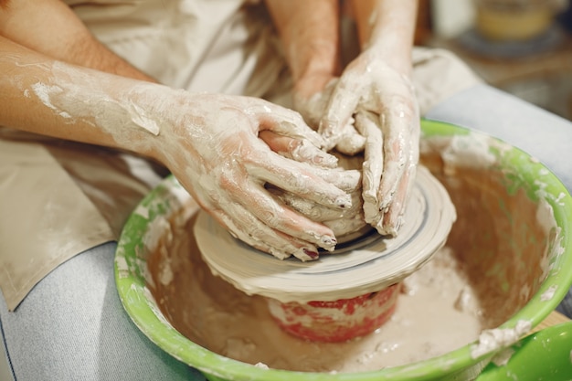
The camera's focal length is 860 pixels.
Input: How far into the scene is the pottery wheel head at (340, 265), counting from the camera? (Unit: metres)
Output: 0.699 metres
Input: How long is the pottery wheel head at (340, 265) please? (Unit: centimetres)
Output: 19.6 centimetres
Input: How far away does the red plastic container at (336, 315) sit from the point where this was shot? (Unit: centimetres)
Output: 74.0 centimetres
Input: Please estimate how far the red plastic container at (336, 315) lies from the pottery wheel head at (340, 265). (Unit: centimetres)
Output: 6.2 centimetres
